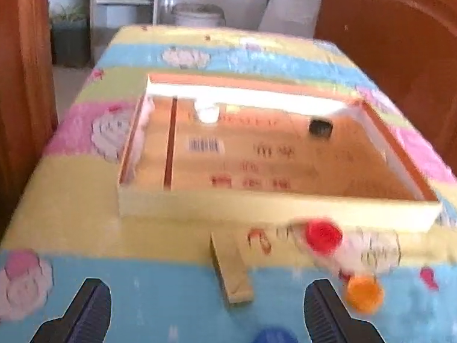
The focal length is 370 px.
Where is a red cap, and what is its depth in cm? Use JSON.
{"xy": [323, 237], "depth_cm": 29.8}
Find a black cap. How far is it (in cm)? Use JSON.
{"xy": [321, 128], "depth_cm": 43.5}
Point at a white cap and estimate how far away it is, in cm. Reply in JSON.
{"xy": [206, 113], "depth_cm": 43.3}
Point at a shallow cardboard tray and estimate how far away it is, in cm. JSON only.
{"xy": [277, 207], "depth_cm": 29.9}
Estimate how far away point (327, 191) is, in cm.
34.8
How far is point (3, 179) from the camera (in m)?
0.308
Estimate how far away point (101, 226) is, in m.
0.290
